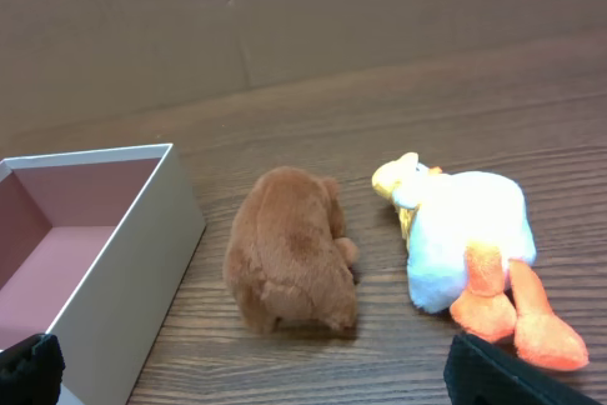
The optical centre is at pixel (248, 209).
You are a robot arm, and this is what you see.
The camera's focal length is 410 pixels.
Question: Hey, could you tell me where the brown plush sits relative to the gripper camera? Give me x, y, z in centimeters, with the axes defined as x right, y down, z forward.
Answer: (2.6, 2.7, 23.8)

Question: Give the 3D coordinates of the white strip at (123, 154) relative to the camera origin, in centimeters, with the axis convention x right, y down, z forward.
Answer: (-10.8, -4.8, 34.9)

